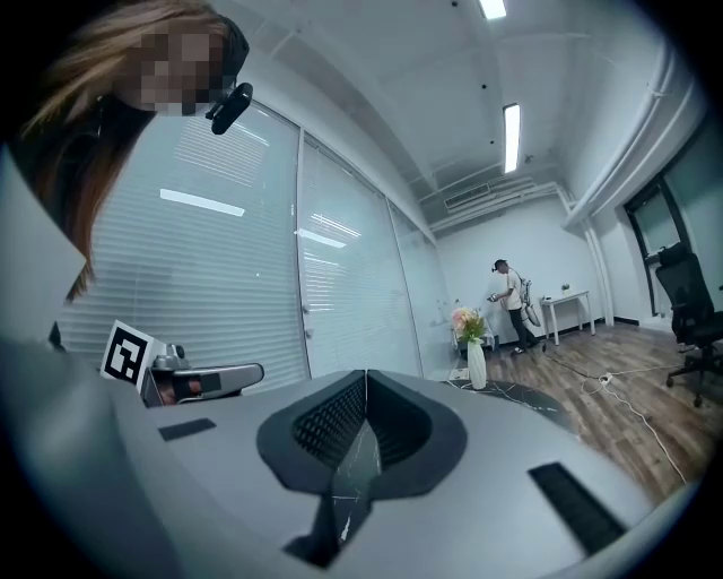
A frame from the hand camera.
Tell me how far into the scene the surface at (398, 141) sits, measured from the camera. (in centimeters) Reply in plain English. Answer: The surface at (398, 141) lies at roughly 200.3 cm from the camera.
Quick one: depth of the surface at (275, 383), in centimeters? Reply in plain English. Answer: The camera is separated from the surface at (275, 383) by 49.4 cm.
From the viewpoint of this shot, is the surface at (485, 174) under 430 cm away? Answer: Yep.
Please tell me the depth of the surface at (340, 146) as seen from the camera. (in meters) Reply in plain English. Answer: The surface at (340, 146) is at a depth of 1.200 m.
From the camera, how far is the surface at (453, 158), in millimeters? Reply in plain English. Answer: The surface at (453, 158) sits 2267 mm from the camera.
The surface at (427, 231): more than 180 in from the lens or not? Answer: Nope.
